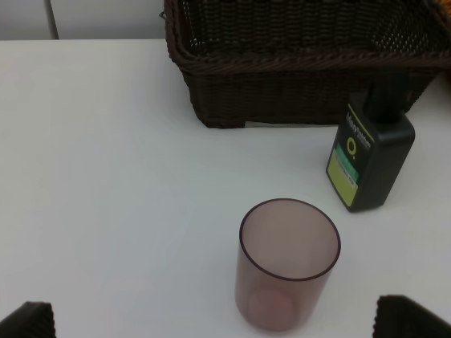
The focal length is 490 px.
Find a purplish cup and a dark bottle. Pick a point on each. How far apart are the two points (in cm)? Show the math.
Purplish cup: pixel (289, 265), depth ≈ 39.6 cm
Dark bottle: pixel (371, 160), depth ≈ 40.5 cm
Gap across the image ≈ 11.0 cm
Depth gap = 40.5 - 39.6 = 0.9 cm
Total distance = √(gap across the image² + depth gap²) = √(11.0² + 0.9²) = 11.0 cm
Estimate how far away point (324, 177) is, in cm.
49.4
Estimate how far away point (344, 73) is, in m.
0.472
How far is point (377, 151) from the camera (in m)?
0.394
